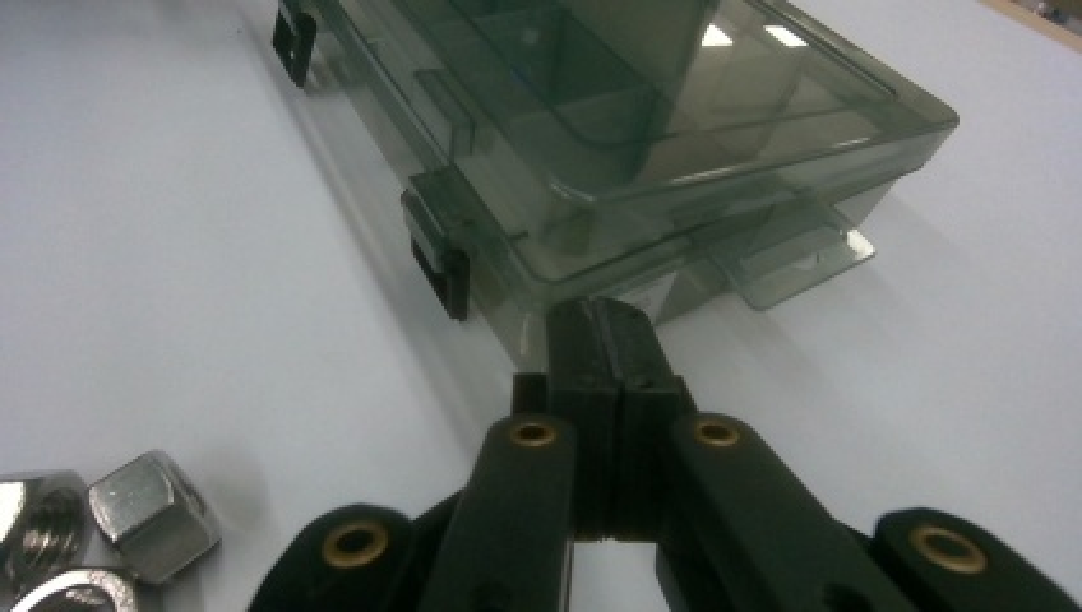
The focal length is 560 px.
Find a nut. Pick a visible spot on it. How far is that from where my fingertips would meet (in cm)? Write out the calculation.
Where the fingertips would meet: at (583, 338), depth ≈ 11.2 cm
Nut: at (156, 521), depth ≈ 9.3 cm
Forward = object depth - fingertip depth = 9.3 - 11.2 = -1.9 cm
Right of the fingertips ≈ -7.4 cm
Down from the fingertips ≈ 3.0 cm
Total distance = sqrt(forward^2 + right^2 + down^2) = sqrt((-1.9)^2 + (-7.4)^2 + 3.0^2) = 8.2 cm
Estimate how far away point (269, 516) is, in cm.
11.4
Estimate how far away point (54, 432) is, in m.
0.120
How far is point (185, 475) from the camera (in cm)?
11.4
